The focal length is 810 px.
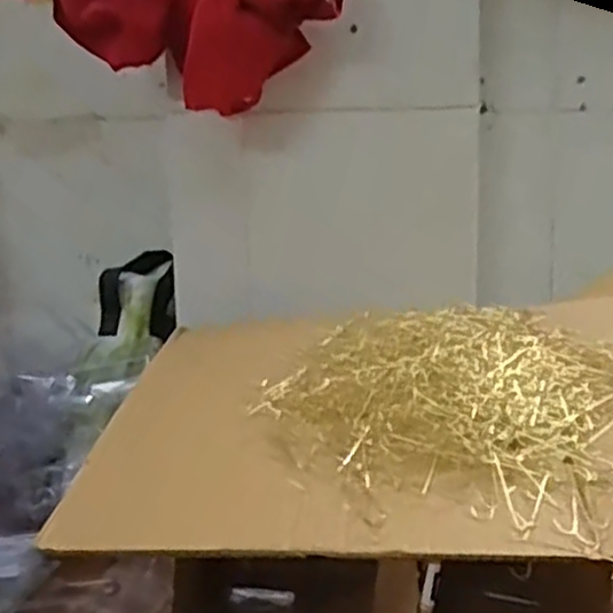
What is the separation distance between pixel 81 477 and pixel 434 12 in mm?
596

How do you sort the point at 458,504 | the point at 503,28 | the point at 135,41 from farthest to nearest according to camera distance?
1. the point at 503,28
2. the point at 135,41
3. the point at 458,504

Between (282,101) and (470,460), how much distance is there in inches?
19.64

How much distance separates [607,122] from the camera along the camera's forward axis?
40.26 inches

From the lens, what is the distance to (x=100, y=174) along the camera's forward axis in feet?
3.291

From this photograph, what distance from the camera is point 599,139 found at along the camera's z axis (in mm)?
1028

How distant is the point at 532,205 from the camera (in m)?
1.035

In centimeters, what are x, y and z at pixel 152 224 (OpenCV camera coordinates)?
(-19.4, -10.4, 102.3)

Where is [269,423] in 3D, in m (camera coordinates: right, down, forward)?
(-0.028, 0.089, 0.621)

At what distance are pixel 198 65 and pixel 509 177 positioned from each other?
448 millimetres

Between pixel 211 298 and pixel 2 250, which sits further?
pixel 2 250

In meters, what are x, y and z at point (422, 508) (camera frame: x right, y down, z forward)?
(0.073, 0.128, 0.519)

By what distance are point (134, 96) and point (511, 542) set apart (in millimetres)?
672

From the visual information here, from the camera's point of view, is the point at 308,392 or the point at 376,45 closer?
the point at 308,392

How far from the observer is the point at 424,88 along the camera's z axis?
2.930ft

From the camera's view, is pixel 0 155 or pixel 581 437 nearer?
pixel 581 437

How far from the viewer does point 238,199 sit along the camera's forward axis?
3.046 ft

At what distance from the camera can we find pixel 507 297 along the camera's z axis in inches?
41.10

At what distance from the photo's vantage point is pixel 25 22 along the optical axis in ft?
3.337

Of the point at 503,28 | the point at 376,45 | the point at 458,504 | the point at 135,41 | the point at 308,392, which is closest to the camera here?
the point at 458,504

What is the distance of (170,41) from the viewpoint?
2.579 feet

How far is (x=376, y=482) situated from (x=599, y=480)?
14.3cm

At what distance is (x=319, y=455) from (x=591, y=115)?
662 millimetres
